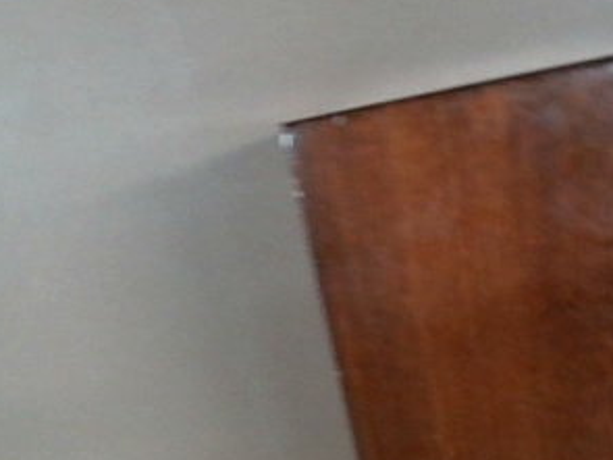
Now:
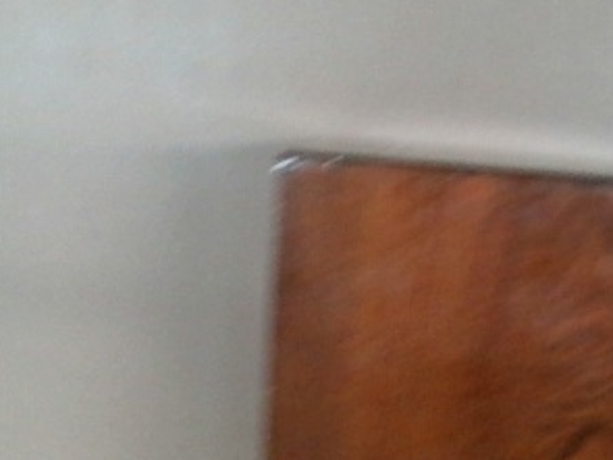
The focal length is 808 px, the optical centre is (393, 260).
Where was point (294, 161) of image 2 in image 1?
[296, 133]
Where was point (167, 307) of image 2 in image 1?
[195, 340]
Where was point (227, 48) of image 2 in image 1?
[179, 63]
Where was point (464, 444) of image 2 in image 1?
[551, 368]
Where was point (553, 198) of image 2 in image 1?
[569, 91]
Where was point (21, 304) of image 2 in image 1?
[48, 382]
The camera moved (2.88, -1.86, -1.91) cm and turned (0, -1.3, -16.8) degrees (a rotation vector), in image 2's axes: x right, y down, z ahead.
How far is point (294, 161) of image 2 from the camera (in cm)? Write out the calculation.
In image 1: (296, 133)
Lens distortion: small
Without the rotation = (296, 133) rotated by (0, 1.3, 16.8) degrees = (355, 113)
Shift in x = 355 - 294 = 61 px
Pixels from centre = 355 - 393 = -38 px
Depth = (focal length · move right - pixels from centre · move ahead) / shift = (808 · 2.88 - (-38) · (-1.91)) / 61 = (2327.04 - 72.58) / 61 = 2254.46 / 61 = 37.0 cm
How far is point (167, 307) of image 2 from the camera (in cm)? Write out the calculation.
In image 1: (195, 340)
Lens distortion: small
Without the rotation = (195, 340) rotated by (0, 1.3, 16.8) degrees = (200, 282)
Shift in x = 200 - 167 = 33 px
Pixels from centre = 200 - 393 = -193 px
Depth = (focal length · move right - pixels from centre · move ahead) / shift = (808 · 2.88 - (-193) · (-1.91)) / 33 = (2327.04 - 368.63) / 33 = 1958.41 / 33 = 59.3 cm
